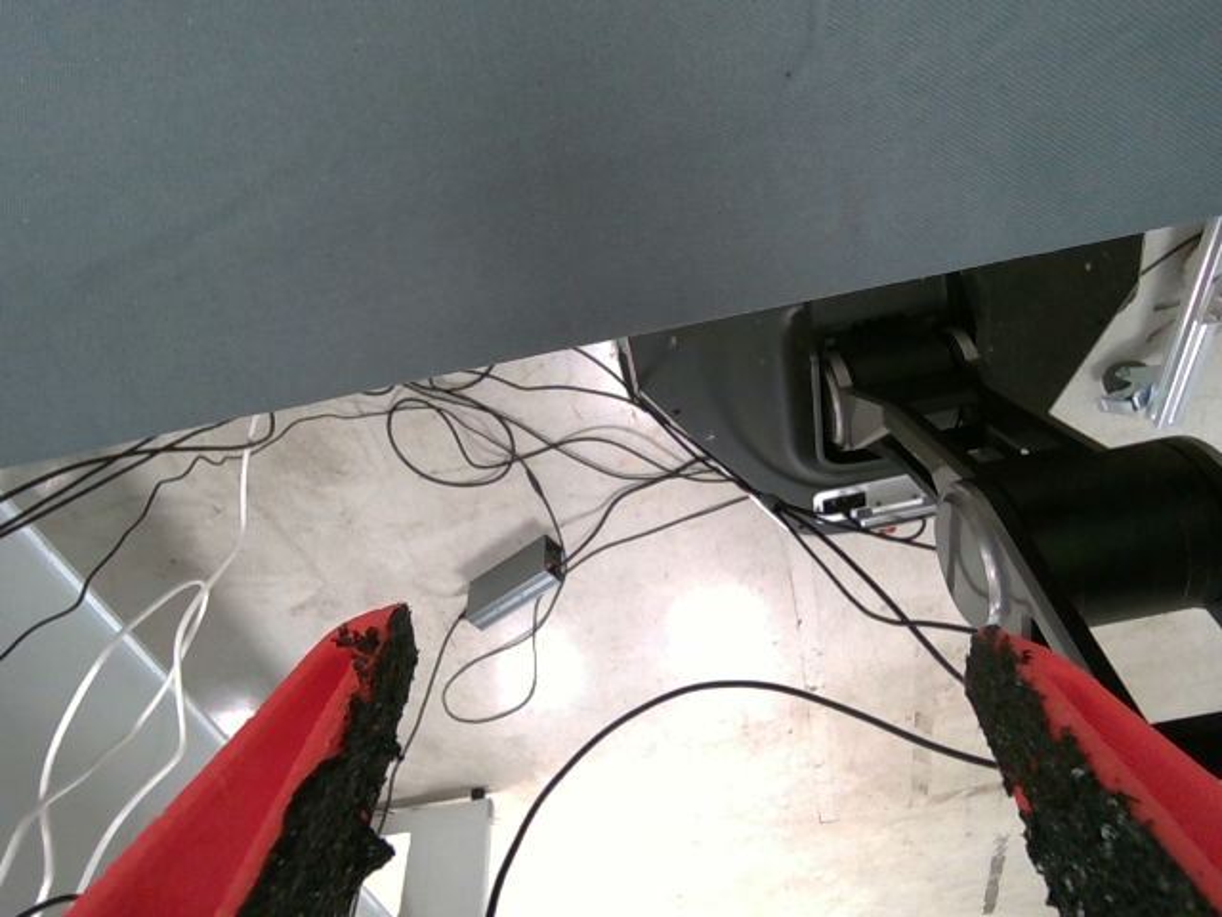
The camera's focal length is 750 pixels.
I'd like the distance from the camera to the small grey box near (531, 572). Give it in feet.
5.0
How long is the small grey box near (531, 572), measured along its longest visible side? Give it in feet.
0.8
